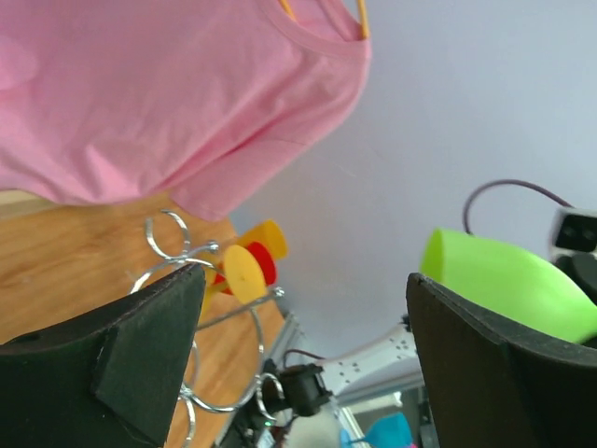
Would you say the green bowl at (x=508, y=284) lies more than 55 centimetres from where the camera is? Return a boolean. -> False
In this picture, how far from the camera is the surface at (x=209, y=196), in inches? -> 20.5
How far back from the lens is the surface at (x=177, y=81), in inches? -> 18.0
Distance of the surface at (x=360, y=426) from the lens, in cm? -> 108.1
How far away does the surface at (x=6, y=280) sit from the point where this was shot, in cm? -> 41.4
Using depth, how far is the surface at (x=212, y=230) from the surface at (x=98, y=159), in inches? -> 15.2
